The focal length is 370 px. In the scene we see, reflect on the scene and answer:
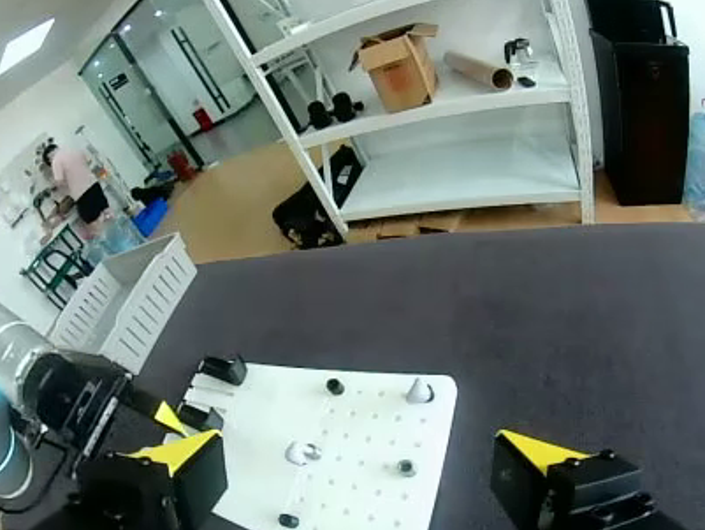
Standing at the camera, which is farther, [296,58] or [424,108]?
[296,58]

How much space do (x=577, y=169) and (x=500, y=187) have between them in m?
0.353

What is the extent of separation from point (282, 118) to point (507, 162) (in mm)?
982

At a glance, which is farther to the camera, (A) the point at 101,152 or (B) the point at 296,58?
(A) the point at 101,152

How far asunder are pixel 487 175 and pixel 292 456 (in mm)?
1492

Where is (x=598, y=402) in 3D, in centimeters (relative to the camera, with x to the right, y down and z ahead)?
(17.6, 9.3, 21.0)

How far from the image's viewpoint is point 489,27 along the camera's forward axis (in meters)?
1.278

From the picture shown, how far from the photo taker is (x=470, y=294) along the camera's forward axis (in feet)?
1.091

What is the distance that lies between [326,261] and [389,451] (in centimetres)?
26.6

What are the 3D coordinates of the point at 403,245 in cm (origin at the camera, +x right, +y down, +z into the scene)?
(5.8, -2.3, 42.6)

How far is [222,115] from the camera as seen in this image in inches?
150.37

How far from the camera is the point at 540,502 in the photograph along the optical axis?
65 millimetres

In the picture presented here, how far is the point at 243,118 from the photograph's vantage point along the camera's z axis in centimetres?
395.7

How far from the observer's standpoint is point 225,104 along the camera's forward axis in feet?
11.815

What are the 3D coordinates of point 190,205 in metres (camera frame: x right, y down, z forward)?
(-1.608, -0.627, 3.449)

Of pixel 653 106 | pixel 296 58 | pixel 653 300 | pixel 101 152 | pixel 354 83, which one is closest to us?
pixel 653 300

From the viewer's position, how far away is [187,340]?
47.1 centimetres

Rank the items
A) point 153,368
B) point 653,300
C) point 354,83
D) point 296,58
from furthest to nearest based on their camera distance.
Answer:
point 296,58, point 354,83, point 153,368, point 653,300

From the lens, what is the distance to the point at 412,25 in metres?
1.252

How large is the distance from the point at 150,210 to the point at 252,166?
129.0 cm

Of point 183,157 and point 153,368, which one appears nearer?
point 153,368

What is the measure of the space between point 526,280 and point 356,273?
189 mm

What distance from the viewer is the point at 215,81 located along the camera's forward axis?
342.7 cm
